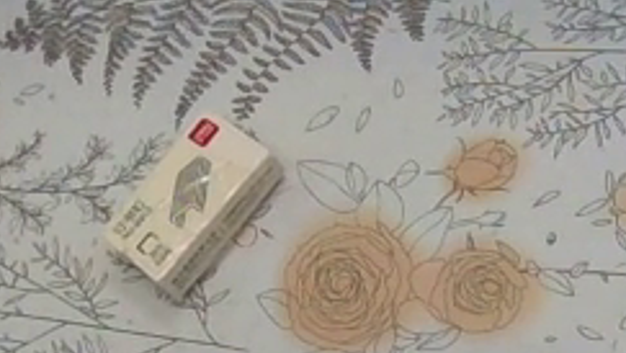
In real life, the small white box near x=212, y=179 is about 5.3 centimetres long.
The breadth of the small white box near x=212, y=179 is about 3.2 centimetres.
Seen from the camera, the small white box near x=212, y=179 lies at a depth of 31.4 centimetres.
